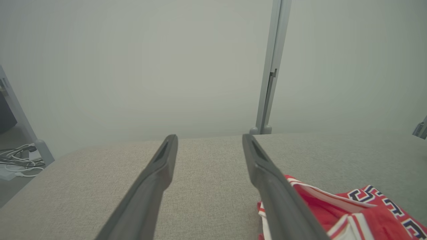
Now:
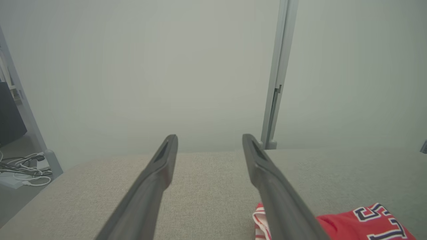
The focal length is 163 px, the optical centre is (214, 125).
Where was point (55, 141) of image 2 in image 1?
[45, 130]
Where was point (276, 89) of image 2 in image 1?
[271, 73]
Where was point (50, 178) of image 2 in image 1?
[43, 169]
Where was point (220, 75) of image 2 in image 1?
[213, 59]
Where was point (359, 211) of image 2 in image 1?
[354, 194]
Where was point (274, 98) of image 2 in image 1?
[269, 82]
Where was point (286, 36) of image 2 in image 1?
[282, 16]
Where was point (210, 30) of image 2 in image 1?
[202, 9]
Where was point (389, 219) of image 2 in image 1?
[383, 200]
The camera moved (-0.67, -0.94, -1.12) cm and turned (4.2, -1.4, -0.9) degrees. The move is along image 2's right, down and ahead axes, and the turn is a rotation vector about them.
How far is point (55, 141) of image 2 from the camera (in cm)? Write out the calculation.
In image 1: (45, 130)
Lens distortion: too large to triangulate
Depth: about 67.7 cm
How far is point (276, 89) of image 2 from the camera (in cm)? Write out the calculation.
In image 1: (271, 73)
Lens distortion: small
With the camera's turn undone = (271, 73) rotated by (-4.2, 1.4, 0.9) degrees = (275, 86)
Disparity in y = 86 - 89 = -3 px, too small to triangulate
Depth: about 70.7 cm
